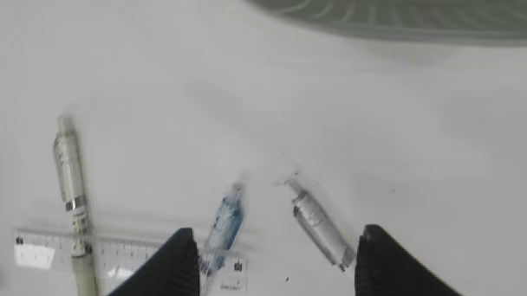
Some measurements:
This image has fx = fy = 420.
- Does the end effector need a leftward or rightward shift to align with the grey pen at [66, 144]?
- left
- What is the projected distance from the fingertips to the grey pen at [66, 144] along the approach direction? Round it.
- 15 cm
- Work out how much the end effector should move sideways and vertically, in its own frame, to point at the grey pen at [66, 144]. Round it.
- left 13 cm; down 3 cm
